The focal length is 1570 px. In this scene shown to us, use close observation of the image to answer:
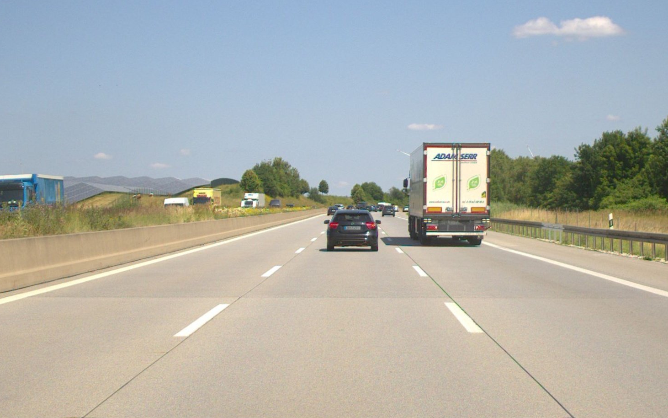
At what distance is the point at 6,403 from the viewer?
12.2 m

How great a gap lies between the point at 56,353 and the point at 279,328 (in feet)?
13.6

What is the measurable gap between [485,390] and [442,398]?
680mm

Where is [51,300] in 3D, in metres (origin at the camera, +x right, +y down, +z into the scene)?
(-4.59, 1.47, 25.57)

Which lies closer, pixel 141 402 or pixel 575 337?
pixel 141 402

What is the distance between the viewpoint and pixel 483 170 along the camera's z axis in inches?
2343

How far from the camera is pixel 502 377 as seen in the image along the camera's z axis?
46.5 feet

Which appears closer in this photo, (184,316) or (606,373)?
(606,373)

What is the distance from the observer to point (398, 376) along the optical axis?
14208mm

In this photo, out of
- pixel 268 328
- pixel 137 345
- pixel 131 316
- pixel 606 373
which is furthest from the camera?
pixel 131 316

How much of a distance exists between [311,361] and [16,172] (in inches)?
2572

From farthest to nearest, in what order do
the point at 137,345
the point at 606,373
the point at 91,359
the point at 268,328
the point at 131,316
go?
the point at 131,316 → the point at 268,328 → the point at 137,345 → the point at 91,359 → the point at 606,373

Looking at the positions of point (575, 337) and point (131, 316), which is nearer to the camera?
point (575, 337)

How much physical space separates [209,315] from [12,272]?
22.5 ft

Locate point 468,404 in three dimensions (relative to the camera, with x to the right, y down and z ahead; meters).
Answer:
(1.05, 1.52, 12.18)

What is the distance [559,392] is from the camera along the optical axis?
42.8ft

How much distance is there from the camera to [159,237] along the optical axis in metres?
46.9

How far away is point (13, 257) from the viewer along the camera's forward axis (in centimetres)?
2790

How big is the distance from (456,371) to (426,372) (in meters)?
0.32

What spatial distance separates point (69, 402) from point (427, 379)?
11.0 ft

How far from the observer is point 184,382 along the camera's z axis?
45.3ft

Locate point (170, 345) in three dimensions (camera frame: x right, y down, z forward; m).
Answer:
(-1.82, 1.50, 17.41)

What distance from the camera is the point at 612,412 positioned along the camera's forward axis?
38.6ft
